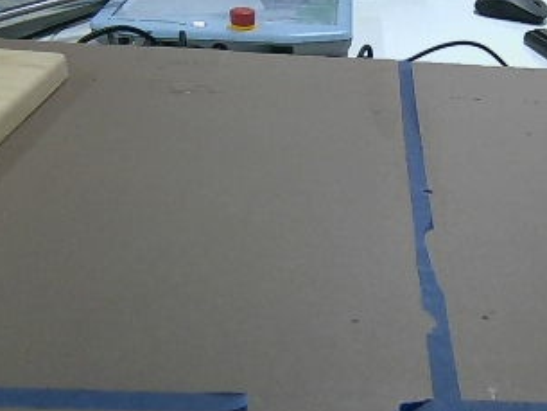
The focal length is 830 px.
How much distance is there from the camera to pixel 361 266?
377mm

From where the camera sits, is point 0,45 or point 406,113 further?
point 0,45

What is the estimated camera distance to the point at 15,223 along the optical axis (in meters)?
0.413

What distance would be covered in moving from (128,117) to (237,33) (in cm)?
44.4

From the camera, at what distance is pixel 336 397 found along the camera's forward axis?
29.8cm

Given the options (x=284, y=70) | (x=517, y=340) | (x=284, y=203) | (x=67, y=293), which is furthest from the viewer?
(x=284, y=70)

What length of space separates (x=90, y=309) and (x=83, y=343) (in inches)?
0.91

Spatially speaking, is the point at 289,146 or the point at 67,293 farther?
the point at 289,146

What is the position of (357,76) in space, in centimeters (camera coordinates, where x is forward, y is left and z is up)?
(60.8, -6.2, 9.5)

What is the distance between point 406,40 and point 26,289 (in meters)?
0.776

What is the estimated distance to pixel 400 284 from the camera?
1.192 feet

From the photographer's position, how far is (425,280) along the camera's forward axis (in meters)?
0.366

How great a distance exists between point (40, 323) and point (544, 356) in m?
0.199

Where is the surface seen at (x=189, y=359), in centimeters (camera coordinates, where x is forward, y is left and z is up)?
(32.0, 3.1, -5.8)

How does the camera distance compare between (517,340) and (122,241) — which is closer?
(517,340)

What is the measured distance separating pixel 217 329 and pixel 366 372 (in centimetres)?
6.4

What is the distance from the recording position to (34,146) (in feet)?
1.609

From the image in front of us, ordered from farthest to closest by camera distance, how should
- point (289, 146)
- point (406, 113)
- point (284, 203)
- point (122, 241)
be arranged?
point (406, 113) → point (289, 146) → point (284, 203) → point (122, 241)

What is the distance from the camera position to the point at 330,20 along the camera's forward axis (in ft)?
3.288

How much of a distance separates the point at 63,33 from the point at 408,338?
0.785m

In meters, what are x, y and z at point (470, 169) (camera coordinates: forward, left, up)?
(0.470, -0.114, 0.021)

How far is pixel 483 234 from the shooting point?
1.326 ft

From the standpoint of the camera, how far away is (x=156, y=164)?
47.1 cm
